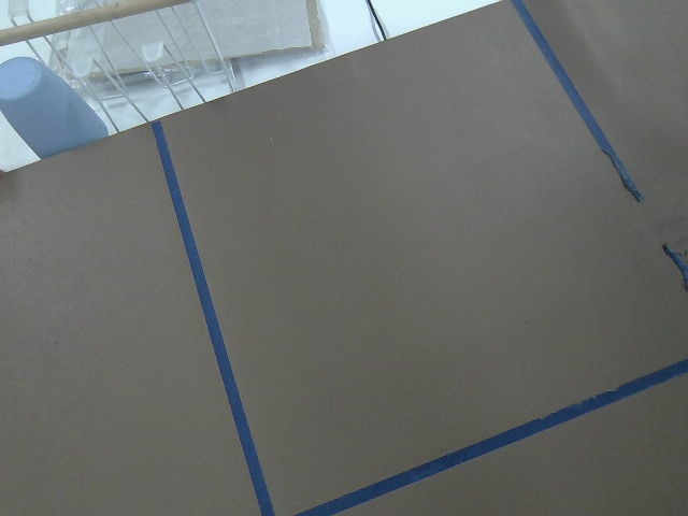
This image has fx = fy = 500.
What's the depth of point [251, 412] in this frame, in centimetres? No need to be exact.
The camera is 43 cm from point [251, 412].
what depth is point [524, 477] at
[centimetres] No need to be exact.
That's 40 cm.
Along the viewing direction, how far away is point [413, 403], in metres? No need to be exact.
0.42 m.
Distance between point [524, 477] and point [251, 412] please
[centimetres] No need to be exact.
23 cm or so.
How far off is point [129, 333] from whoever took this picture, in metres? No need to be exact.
About 0.45 m.
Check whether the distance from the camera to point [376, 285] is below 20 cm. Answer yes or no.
No.
